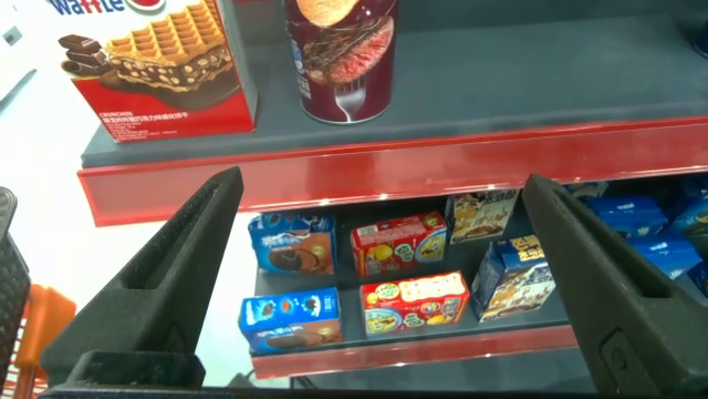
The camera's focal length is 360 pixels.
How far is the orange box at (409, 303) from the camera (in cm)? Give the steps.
Physical span ≈ 13.8 cm
Opposite edges: (364, 310), (468, 295)
Span in the image = √((468 − 364)² + (310 − 295)²) = 105 px
Depth = focal length × physical span / span in the image = 360 × 13.8 / 105 = 47.3 cm
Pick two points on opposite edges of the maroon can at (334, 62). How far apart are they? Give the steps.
Physical span ≈ 5.9 cm
Opposite edges: (294, 62), (393, 62)
Span in the image = 393 − 294 = 99 px
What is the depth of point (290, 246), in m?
0.55
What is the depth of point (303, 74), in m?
0.22
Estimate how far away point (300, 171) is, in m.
0.23
